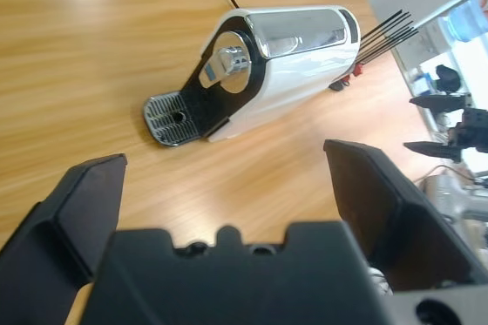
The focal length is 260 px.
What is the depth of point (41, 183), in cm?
32.4
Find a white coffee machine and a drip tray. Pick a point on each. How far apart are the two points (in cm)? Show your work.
White coffee machine: pixel (268, 58), depth ≈ 26.8 cm
Drip tray: pixel (172, 126), depth ≈ 40.1 cm
Gap across the image ≈ 13.3 cm
Depth gap = 40.1 - 26.8 = 13.3 cm
Distance = √(gap across the image² + depth gap²) = √(13.3² + 13.3²) = 18.8 cm
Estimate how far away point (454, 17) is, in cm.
154.2
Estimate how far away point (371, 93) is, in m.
0.77
